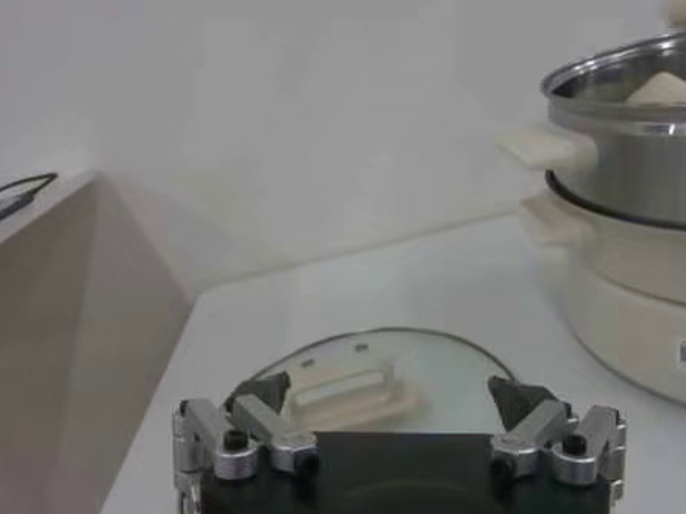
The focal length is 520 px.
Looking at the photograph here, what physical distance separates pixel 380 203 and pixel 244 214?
7.28 inches

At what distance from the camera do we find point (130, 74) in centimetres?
63.0

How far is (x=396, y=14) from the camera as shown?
0.603 metres

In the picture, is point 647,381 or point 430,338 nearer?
point 647,381

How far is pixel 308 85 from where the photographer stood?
637 mm

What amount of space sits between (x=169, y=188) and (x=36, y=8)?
0.798 feet

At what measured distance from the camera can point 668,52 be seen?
439 mm

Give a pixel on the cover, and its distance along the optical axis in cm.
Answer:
(353, 378), 39.1 cm

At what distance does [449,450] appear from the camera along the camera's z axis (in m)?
0.156

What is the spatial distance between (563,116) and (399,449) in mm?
279

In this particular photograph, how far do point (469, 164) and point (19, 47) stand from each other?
1.848 ft

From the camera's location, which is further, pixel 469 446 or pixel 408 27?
pixel 408 27

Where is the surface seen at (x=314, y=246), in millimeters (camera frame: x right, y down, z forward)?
(-38, -15, 726)

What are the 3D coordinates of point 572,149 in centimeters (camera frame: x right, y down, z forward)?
(15.0, -7.0, 32.7)

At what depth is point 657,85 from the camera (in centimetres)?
41.5

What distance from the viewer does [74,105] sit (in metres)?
0.644

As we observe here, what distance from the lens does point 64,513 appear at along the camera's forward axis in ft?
3.065

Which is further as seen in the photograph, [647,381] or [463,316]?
[463,316]
